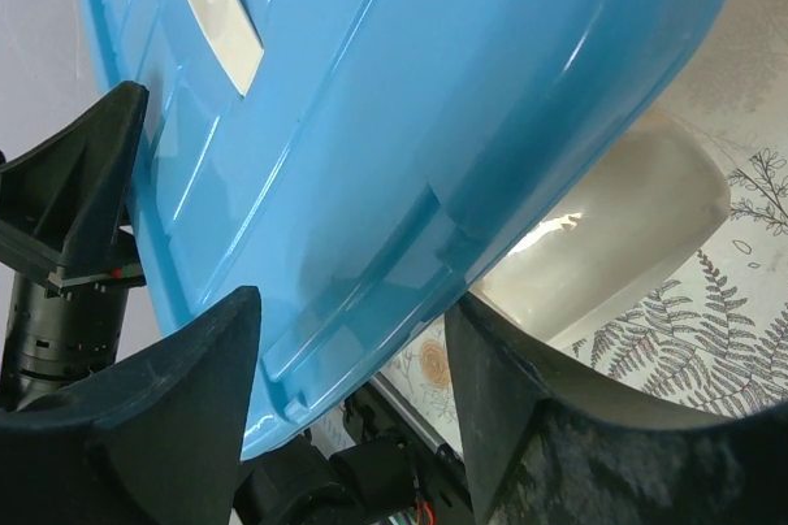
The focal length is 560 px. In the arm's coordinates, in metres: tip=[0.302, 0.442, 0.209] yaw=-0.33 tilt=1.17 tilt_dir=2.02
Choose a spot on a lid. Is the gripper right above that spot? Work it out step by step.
Lid: pixel (375, 129)
Where the gripper would land: (366, 299)
Error right in the image ≈ -0.004 m
Error up in the image ≈ 0.044 m
Image right, in the arm's axes = (cos(yaw), sin(yaw)) = (cos(-0.33), sin(-0.33)) = (0.946, -0.324)
Image up, in the arm's axes = (-sin(yaw), cos(yaw)) = (0.324, 0.946)
Move = error right × image right + error up × image up = -0.004 × (0.946, -0.324) + 0.044 × (0.324, 0.946) = (0.010, 0.043) m
Goal = tip + move = (0.302, 0.442) + (0.010, 0.043) = (0.312, 0.485) m
Length of the move = √(0.010² + 0.043²) = 0.044 m
Lined up (within 0.02 m)? 0.044 ≥ 0.02, so no
